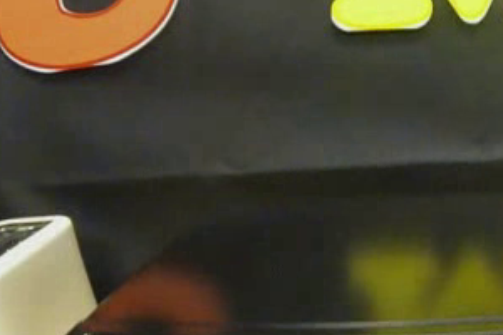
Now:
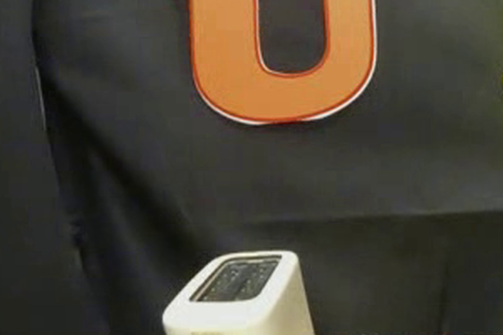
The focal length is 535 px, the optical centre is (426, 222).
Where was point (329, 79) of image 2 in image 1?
[127, 16]
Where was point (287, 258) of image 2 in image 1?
[57, 224]
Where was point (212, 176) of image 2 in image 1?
[5, 133]
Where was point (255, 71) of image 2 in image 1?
[53, 12]
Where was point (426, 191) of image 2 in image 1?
[229, 148]
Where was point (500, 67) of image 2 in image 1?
out of view
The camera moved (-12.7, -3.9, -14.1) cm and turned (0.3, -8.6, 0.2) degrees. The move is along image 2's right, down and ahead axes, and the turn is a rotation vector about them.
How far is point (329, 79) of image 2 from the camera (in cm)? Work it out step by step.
In image 1: (127, 16)
Lens distortion: too large to triangulate
Estimated depth ≈ 67.5 cm
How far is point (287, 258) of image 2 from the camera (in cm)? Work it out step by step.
In image 1: (57, 224)
Lens distortion: too large to triangulate
Estimated depth ≈ 61.2 cm
